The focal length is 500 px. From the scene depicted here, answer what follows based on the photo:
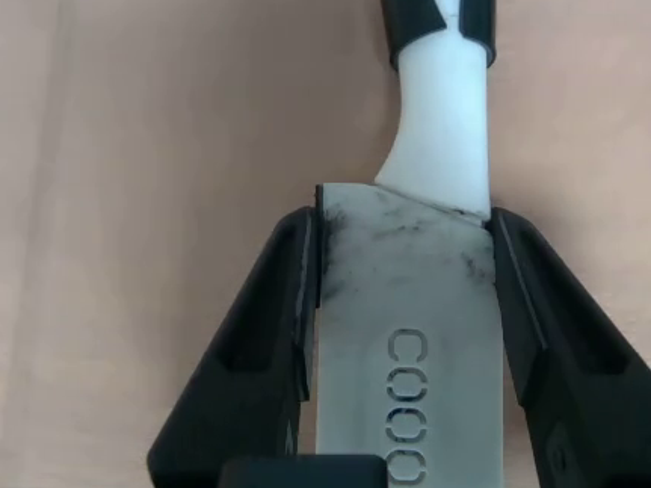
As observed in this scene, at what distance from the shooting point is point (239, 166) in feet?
0.46

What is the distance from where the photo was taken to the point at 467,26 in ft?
0.39

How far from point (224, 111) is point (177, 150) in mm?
18

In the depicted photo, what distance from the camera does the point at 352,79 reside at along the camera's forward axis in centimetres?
14.2

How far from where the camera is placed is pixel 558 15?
0.452ft

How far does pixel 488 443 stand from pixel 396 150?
0.07 metres

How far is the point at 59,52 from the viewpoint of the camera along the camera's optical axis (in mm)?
156

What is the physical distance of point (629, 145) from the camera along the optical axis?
0.13m

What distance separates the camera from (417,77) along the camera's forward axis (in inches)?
4.77

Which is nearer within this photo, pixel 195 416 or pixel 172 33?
pixel 195 416

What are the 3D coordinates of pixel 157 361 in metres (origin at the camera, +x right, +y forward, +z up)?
(-0.043, 0.130, -0.030)

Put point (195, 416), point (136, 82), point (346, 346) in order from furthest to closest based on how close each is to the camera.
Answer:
point (136, 82) > point (346, 346) > point (195, 416)

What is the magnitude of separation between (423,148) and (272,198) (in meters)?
0.04

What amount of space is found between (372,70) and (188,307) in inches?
3.31

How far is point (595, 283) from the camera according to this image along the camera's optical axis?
0.395 ft

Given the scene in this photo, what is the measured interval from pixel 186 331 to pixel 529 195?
0.320ft

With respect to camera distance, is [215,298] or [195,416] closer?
[195,416]

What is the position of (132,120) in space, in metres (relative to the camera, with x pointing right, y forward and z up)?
(-0.056, 0.148, 0.036)

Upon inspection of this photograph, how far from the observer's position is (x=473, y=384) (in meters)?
0.11

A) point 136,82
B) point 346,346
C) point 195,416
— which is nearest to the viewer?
point 195,416

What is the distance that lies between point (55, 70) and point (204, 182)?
6.2 cm

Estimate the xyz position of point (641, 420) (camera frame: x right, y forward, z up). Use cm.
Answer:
(4.6, 6.8, -2.6)
